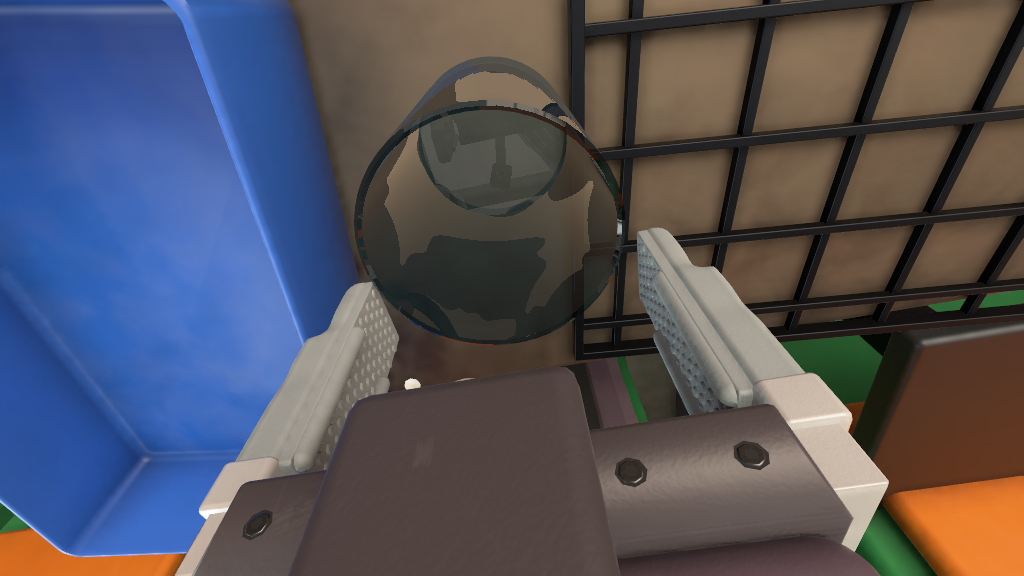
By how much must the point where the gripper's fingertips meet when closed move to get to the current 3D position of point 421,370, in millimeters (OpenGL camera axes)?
(-74, -68, -193)

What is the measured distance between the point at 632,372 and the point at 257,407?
1.39 metres

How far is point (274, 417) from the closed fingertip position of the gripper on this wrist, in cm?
8.5

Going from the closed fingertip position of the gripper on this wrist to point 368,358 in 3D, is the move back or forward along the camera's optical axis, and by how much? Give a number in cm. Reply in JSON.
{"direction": "back", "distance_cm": 2.0}

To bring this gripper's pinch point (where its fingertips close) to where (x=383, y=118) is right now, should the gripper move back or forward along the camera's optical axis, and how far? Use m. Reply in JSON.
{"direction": "forward", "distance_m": 0.083}

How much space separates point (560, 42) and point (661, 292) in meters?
0.17

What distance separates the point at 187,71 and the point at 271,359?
7.99 inches

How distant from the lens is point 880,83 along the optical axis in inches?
9.19

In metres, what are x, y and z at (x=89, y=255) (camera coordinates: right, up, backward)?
(-0.276, 0.021, -0.276)

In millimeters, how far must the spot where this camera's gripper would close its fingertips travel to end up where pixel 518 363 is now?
202

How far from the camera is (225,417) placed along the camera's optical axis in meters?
0.37

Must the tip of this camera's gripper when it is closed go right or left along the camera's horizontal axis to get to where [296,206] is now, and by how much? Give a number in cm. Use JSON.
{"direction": "left", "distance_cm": 10.4}

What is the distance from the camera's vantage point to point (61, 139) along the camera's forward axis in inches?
9.31

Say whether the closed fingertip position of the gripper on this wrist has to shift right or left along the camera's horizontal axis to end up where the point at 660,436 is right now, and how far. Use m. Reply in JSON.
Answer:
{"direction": "right", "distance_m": 0.025}

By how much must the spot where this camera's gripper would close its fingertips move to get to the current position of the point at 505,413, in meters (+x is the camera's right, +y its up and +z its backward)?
(0.000, -0.015, 0.108)

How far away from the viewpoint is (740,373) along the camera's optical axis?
8.8 cm

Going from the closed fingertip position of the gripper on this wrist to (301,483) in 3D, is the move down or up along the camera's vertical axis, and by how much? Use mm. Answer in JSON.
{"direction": "down", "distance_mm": 34}

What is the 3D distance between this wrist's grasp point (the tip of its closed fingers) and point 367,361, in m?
0.06

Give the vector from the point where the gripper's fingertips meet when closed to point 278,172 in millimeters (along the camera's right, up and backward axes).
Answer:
(-104, 52, -31)

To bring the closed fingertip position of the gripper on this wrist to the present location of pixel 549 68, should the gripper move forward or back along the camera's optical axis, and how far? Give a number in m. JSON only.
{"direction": "forward", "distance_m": 0.072}
